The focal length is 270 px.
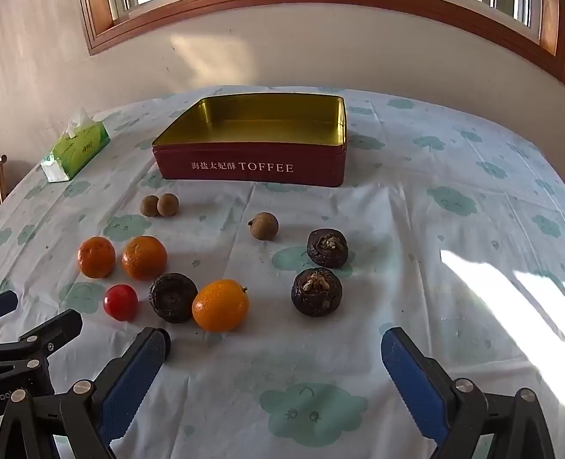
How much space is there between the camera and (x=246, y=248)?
0.24m

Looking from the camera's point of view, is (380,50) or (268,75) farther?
(268,75)

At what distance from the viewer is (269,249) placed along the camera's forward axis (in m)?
0.23

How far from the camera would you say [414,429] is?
4.76 inches

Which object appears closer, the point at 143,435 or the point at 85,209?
the point at 143,435

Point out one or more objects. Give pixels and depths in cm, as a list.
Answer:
- small orange kumquat [220,305]: 16.7 cm
- cloud-print cloth [447,305]: 18.2 cm
- open red toffee tin [249,167]: 29.1 cm

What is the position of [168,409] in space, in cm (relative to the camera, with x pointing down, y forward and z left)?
(12.2, 13.9, 7.8)

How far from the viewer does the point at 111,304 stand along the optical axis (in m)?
0.17

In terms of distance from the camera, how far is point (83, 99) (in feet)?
2.55

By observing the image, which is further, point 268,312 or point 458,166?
point 458,166

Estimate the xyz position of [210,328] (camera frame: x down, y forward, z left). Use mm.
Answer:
(67, 170, 49)

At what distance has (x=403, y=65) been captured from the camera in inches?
21.16

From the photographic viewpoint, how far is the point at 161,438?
0.12m

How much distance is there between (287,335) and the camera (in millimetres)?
178

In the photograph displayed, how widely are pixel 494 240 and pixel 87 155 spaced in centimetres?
64.9

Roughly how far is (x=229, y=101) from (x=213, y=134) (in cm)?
6.7

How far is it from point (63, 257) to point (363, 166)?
390mm

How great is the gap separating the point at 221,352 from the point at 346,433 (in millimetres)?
103
